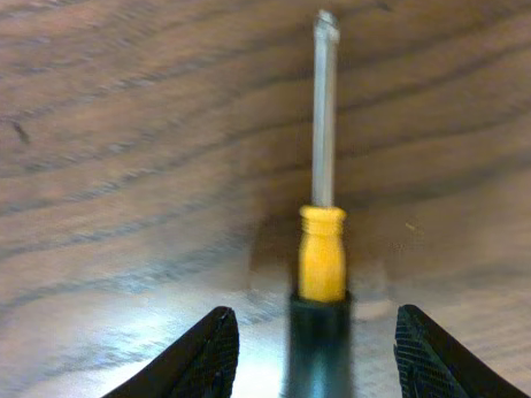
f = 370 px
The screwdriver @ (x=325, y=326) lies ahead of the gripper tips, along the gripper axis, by 0.7 centimetres.
